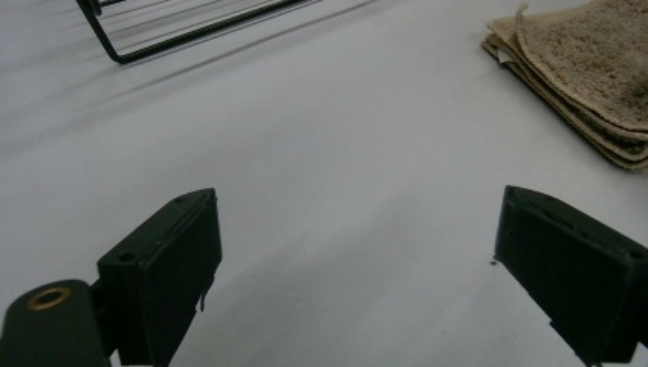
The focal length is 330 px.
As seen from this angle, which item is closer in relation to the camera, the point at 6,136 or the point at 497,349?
the point at 497,349

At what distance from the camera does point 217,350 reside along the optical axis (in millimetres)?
114

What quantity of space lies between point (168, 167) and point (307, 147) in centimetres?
6.6

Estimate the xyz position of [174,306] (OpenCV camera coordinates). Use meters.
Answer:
(-0.032, 0.026, 0.070)

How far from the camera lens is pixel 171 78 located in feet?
0.613

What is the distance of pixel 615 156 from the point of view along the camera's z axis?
0.170 metres

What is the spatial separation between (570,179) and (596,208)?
0.68 inches

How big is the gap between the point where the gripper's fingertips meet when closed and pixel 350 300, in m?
0.039

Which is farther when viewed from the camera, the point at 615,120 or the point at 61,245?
the point at 615,120

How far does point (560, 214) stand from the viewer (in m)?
0.074

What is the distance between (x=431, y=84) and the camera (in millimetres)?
197

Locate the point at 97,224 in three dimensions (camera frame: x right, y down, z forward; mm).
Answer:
(-94, 17, 137)

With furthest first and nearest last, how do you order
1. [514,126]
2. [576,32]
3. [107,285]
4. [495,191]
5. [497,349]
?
[576,32] > [514,126] > [495,191] > [497,349] > [107,285]

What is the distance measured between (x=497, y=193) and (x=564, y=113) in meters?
0.074

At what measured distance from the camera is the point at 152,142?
0.161m

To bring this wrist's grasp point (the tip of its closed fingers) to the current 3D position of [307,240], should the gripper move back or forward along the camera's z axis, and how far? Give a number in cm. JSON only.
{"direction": "forward", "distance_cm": 2.5}

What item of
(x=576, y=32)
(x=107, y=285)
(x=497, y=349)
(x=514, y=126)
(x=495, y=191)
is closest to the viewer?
(x=107, y=285)

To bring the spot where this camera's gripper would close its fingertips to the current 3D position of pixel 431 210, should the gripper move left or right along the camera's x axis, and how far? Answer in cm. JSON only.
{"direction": "right", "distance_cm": 3.9}

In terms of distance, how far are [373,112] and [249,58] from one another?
0.272 ft

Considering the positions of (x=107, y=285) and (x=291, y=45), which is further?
(x=291, y=45)

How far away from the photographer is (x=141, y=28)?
0.690 feet

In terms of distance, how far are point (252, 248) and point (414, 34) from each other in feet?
0.595

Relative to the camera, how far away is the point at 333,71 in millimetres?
199

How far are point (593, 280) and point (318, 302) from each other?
85mm

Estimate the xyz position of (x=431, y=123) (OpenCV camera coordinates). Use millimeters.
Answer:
(58, -33, 180)

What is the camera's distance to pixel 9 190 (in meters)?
0.143

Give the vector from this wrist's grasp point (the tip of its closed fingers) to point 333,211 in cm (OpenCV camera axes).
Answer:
(-0.5, 0.5, 3.3)
